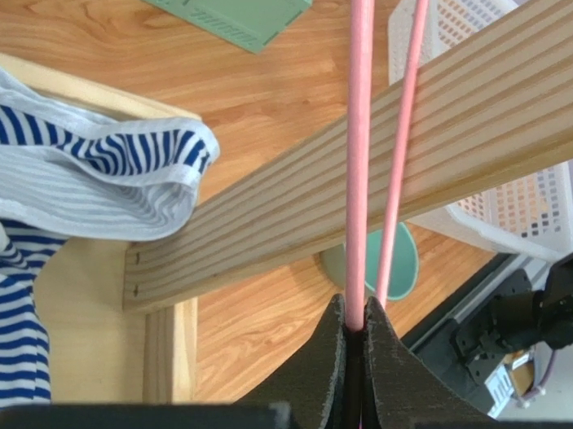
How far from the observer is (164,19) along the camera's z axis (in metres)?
0.47

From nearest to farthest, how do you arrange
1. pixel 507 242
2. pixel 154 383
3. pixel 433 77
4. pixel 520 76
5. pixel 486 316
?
1. pixel 520 76
2. pixel 433 77
3. pixel 154 383
4. pixel 507 242
5. pixel 486 316

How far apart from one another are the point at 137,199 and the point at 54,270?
74 millimetres

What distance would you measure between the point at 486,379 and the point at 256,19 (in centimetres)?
46.2

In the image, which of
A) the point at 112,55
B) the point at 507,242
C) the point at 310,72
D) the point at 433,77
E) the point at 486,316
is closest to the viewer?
the point at 433,77

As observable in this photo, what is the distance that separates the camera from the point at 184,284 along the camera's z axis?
0.31 meters

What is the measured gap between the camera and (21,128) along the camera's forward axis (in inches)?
13.96

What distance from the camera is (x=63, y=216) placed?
30.9 centimetres

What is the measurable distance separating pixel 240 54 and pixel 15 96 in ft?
0.74

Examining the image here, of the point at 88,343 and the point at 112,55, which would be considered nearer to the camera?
the point at 88,343

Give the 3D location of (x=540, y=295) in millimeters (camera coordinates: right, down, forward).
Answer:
(296, 95, 579)

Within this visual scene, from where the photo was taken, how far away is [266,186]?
24.9 centimetres

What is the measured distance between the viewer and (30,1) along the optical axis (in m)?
0.41

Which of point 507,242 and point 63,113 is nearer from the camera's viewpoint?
point 63,113

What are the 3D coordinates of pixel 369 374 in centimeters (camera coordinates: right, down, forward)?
(1.4, 2.7, 8.8)

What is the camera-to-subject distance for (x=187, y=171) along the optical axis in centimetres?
31.1

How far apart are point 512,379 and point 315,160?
1.766 ft

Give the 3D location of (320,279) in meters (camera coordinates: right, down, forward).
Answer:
(0.033, 0.061, 0.495)

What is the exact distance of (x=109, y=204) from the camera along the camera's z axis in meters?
0.34

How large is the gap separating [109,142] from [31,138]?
0.05 m

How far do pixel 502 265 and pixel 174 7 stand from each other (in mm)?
498

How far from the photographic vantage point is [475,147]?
0.504 feet

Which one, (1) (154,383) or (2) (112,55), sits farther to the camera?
(2) (112,55)
